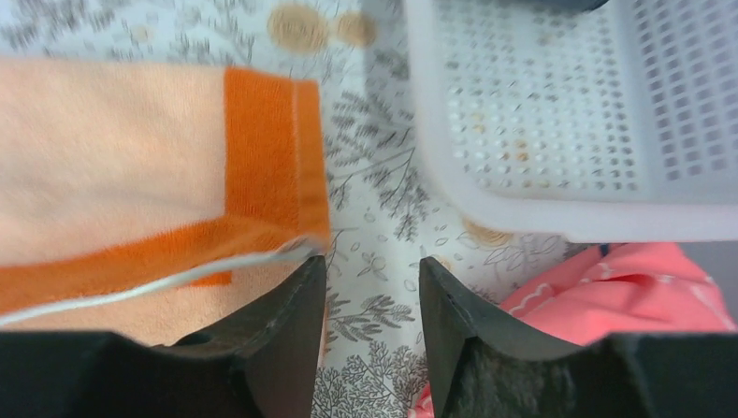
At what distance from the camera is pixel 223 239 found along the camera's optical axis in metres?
0.222

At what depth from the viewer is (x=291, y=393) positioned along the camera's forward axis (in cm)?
8.9

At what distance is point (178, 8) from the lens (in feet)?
0.847

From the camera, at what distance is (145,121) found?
23.4 centimetres

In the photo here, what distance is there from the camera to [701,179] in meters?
0.277

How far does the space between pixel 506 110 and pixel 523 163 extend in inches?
1.61

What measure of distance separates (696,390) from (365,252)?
8.72 inches

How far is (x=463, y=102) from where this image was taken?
0.946 ft

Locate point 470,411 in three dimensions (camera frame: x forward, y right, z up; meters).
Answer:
(0.069, 0.018, -0.035)

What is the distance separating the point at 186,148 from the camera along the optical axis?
234 mm

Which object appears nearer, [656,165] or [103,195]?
[103,195]

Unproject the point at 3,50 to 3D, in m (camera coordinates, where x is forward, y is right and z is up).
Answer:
(0.229, -0.204, 0.089)

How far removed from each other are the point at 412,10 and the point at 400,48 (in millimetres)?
120

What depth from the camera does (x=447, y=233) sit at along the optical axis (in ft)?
0.873

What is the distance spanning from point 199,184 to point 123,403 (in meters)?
0.212

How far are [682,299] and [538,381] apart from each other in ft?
0.633

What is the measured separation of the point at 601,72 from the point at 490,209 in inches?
9.65

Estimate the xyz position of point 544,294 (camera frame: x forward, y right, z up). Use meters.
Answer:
(0.234, 0.103, -0.050)

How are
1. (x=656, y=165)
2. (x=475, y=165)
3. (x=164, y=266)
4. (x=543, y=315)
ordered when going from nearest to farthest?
1. (x=543, y=315)
2. (x=164, y=266)
3. (x=475, y=165)
4. (x=656, y=165)

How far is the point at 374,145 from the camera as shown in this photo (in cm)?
26.8

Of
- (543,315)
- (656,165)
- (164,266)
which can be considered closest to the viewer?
(543,315)

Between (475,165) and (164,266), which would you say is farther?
(475,165)

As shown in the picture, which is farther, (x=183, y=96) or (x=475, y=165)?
(x=475, y=165)
